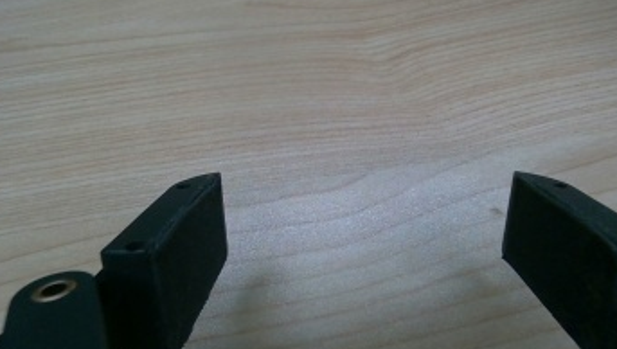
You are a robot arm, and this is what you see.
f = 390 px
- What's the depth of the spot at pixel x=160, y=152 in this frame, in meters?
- 0.141 m
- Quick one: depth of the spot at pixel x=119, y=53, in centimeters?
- 16.8 cm
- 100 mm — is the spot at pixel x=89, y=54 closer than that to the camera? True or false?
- false
